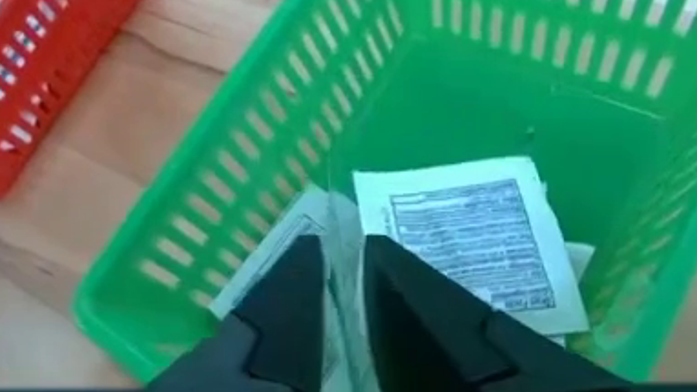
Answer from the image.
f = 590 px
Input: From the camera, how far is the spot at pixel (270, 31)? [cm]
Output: Approximately 15.7 cm.
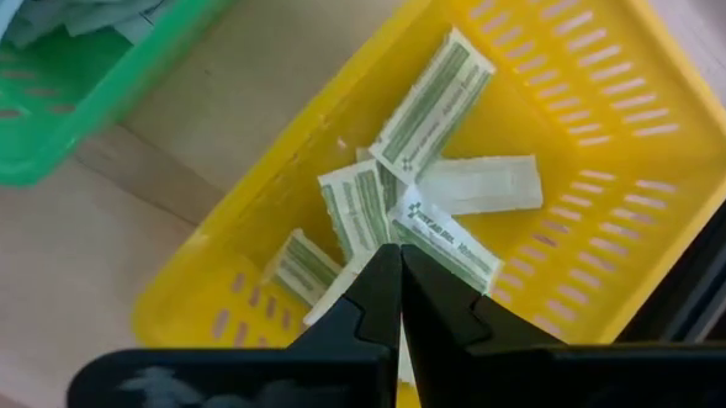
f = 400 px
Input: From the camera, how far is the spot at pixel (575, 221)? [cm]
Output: Approximately 15.7 cm.
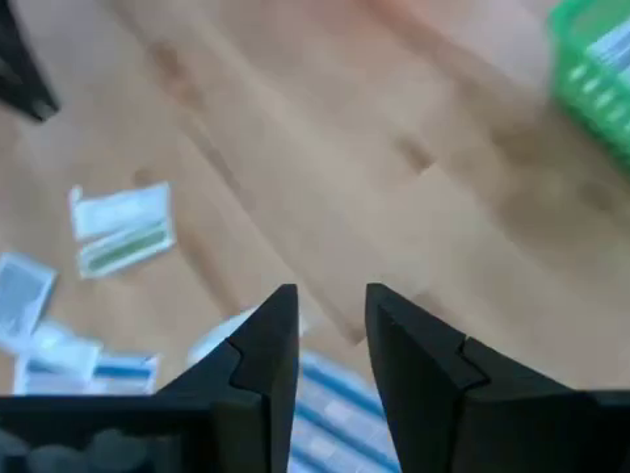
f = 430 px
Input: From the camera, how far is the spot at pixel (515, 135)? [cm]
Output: Approximately 20.6 cm.
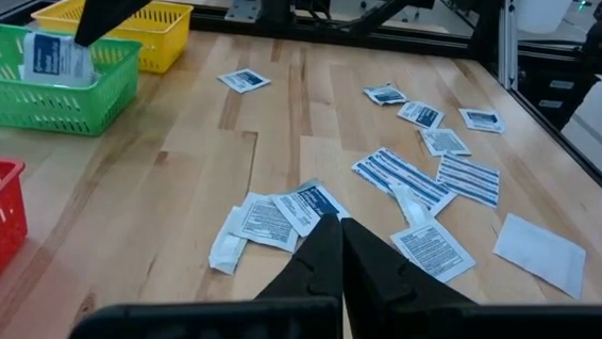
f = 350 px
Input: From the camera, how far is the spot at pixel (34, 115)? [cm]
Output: Approximately 31.2 cm.
